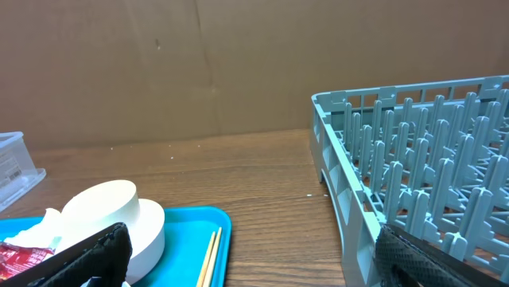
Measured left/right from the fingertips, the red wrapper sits 0.286 m to the left.
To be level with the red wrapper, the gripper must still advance 0.154 m.
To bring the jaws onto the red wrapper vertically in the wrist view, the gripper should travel 0.189 m down.
